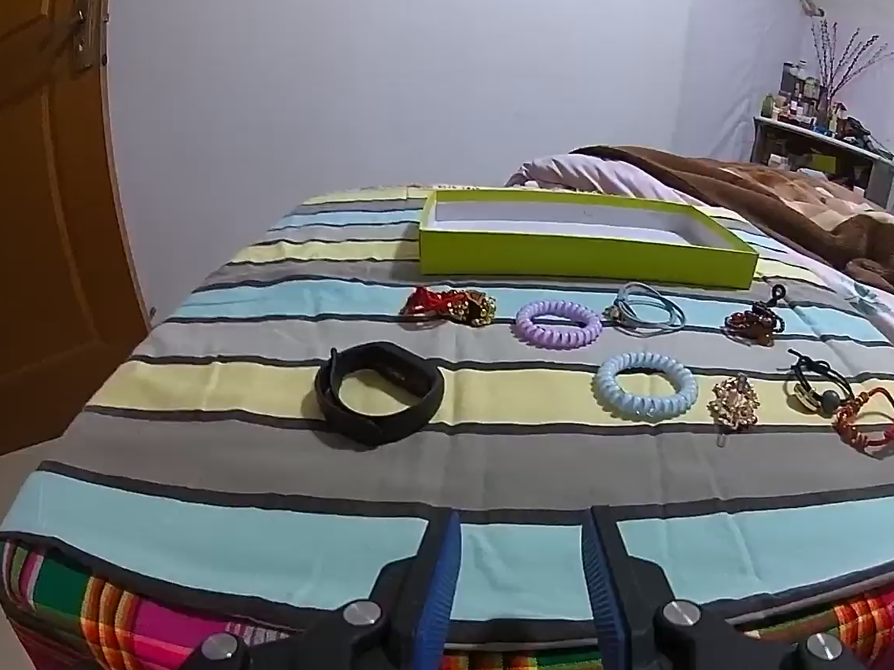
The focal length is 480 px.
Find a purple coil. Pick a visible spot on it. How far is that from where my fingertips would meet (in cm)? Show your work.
Where the fingertips would meet: pixel (516, 521), depth ≈ 13.1 cm
Purple coil: pixel (545, 336), depth ≈ 27.6 cm
Ahead = object depth - fingertip depth = 27.6 - 13.1 = 14.5 cm
Right of the fingertips ≈ 1.6 cm
Down from the fingertips ≈ -6.9 cm
Distance = sqrt(ahead^2 + right^2 + down^2) = sqrt(14.5^2 + 1.6^2 + (-6.9)^2) = 16.1 cm
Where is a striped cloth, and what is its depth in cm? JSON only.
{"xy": [200, 502], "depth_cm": 16.4}
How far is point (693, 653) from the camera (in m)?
0.066
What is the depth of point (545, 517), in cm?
17.8
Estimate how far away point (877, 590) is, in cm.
14.5
